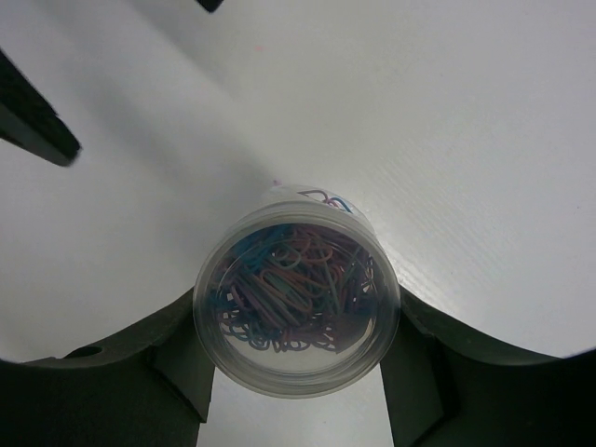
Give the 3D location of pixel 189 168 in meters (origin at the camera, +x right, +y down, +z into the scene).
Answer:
(-0.089, -0.047, 0.293)

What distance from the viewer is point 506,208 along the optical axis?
294mm

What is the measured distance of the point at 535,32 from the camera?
11.41 inches

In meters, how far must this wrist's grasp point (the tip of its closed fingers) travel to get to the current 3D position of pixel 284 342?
0.04

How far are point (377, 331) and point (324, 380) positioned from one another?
0.02 m

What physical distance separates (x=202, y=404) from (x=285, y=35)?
273 millimetres

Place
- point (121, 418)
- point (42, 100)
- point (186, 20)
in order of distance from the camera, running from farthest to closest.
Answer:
point (186, 20)
point (42, 100)
point (121, 418)

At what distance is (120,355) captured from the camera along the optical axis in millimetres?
71

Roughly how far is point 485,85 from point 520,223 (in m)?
0.12

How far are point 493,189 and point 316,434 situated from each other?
0.810 ft

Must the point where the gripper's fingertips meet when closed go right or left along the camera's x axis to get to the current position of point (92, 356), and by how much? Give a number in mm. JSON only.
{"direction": "left", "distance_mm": 38}

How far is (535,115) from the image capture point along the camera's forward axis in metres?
0.29

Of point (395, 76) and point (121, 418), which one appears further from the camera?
point (395, 76)

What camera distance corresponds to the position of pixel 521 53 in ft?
0.95

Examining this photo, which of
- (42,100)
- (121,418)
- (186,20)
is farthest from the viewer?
(186,20)

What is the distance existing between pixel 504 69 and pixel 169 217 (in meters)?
0.29

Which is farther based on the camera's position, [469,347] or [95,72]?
[95,72]

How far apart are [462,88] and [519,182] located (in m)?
0.09

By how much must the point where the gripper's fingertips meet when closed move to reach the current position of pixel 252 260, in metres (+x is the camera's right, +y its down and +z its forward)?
(-0.012, -0.013, -0.042)

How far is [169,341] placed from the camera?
86mm

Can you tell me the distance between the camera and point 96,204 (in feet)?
0.96

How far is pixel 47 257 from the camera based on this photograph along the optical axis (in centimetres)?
29.5

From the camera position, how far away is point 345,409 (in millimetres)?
298

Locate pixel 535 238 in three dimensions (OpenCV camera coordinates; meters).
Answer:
(0.192, 0.010, 0.295)

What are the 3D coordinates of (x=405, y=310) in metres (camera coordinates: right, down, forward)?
(0.030, 0.024, 0.102)

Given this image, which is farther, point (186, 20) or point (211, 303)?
point (186, 20)

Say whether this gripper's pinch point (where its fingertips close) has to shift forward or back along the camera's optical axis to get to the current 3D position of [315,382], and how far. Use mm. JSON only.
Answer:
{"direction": "back", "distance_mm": 39}
